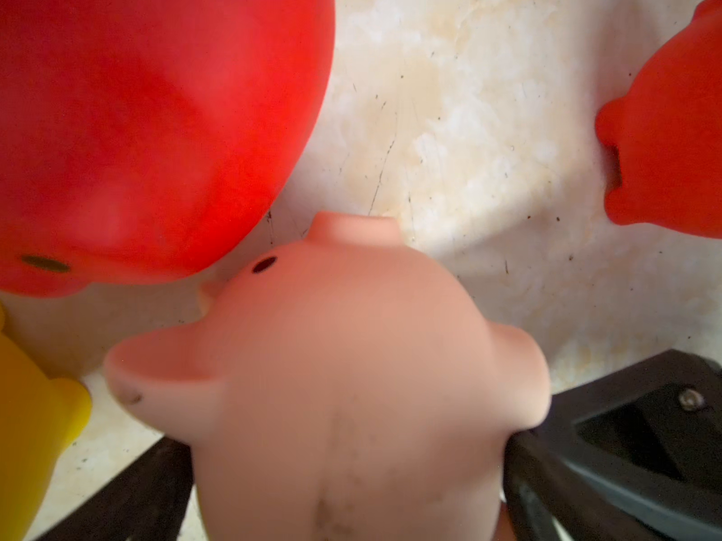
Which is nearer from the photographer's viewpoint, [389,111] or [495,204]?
[389,111]

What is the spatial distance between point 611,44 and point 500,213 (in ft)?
0.429

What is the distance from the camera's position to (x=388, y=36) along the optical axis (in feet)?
0.506

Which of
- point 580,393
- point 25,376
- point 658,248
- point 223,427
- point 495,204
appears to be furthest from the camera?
point 658,248

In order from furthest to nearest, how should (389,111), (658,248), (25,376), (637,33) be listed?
1. (658,248)
2. (637,33)
3. (389,111)
4. (25,376)

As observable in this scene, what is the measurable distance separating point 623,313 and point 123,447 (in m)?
0.318

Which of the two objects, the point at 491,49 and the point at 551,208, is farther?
the point at 551,208

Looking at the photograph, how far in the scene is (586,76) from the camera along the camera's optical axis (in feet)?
0.656

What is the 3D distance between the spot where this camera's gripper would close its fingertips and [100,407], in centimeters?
11.4

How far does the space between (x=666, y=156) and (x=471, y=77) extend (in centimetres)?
11.2

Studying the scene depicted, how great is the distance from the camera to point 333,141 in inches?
5.91

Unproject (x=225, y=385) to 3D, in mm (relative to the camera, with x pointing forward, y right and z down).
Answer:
(65, -30, 24)

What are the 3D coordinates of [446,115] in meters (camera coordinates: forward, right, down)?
(0.170, 0.046, -0.080)

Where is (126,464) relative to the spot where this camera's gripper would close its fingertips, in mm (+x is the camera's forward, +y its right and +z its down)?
(38, -102, 34)

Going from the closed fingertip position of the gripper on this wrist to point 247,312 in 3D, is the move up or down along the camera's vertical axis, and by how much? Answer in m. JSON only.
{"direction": "up", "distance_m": 0.040}

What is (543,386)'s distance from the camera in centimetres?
8.5

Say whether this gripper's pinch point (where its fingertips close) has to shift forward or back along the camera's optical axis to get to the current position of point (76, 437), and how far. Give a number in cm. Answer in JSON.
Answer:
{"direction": "forward", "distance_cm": 2.5}

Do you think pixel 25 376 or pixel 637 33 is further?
pixel 637 33

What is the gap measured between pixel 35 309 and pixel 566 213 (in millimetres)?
284

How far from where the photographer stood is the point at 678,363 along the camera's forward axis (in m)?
0.130

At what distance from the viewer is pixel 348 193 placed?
0.510ft

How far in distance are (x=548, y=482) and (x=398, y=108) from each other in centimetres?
15.4

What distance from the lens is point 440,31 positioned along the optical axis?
0.163m

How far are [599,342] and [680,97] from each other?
0.479 ft

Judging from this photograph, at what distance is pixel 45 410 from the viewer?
9.7 centimetres

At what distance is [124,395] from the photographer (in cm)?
6.6

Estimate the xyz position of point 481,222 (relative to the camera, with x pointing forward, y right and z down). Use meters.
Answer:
(0.184, 0.071, -0.026)
